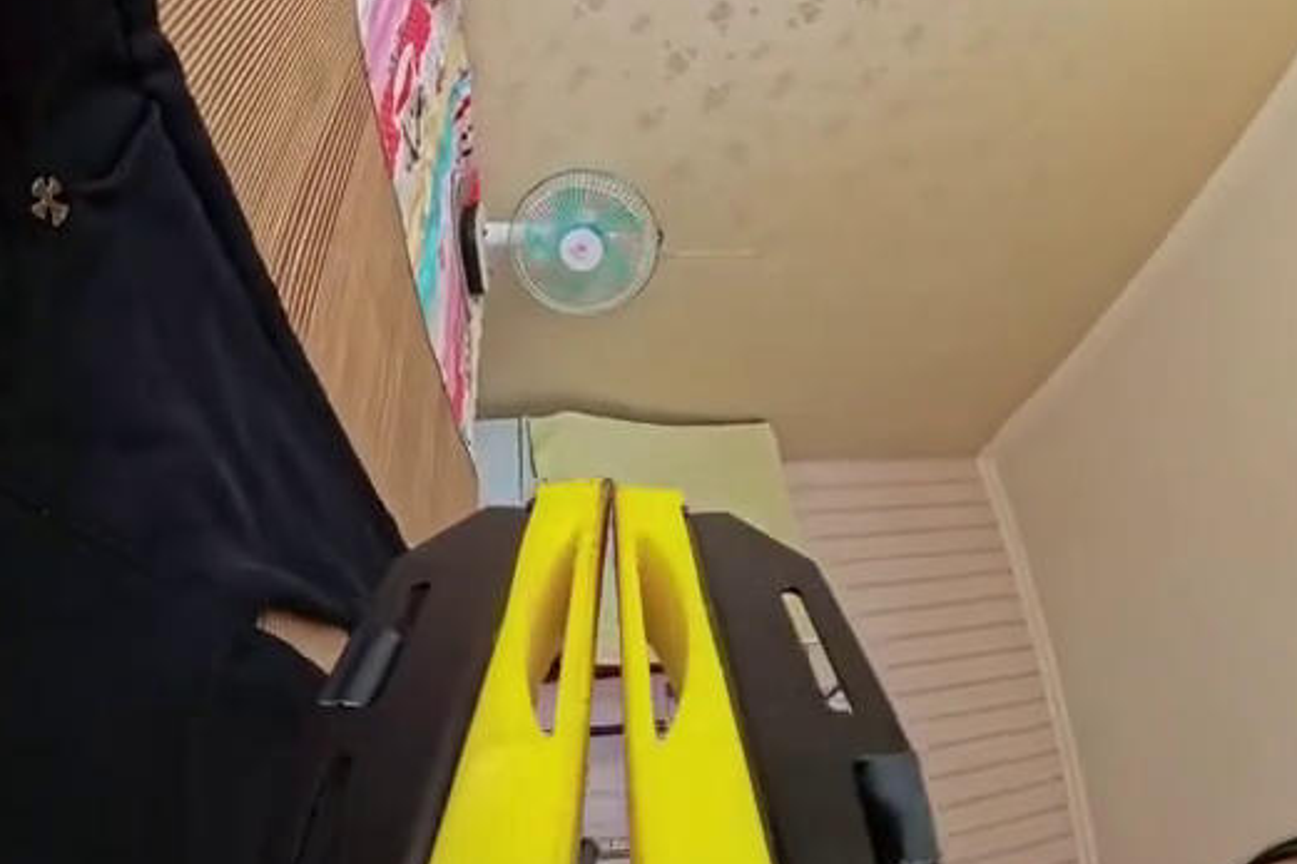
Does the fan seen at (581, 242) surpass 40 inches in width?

no

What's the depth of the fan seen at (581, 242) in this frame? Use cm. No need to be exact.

197 centimeters.

